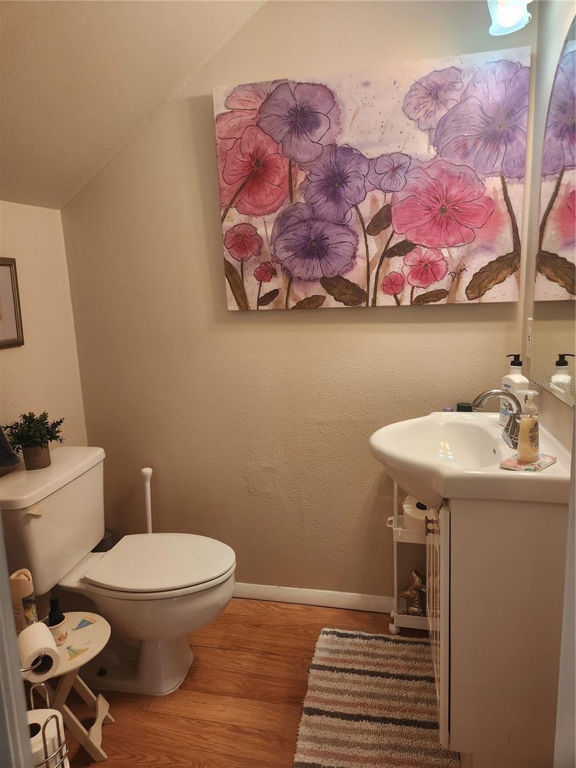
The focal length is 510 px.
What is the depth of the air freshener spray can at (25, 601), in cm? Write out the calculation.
Edge pixels: (19, 569), (27, 627)
Physical size ≈ 16.1 cm
Apparent size = √((27 − 19)² + (627 − 569)²) = 59 px
Distance = focal length × physical size ÷ apparent size = 510 × 16.1 ÷ 59 = 139.2 cm
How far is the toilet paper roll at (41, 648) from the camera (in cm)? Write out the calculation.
Edge pixels: (38, 621), (38, 682)
Physical size ≈ 12.8 cm
Apparent size = 682 − 621 = 61 px
Distance = focal length × physical size ÷ apparent size = 510 × 12.8 ÷ 61 = 107.0 cm
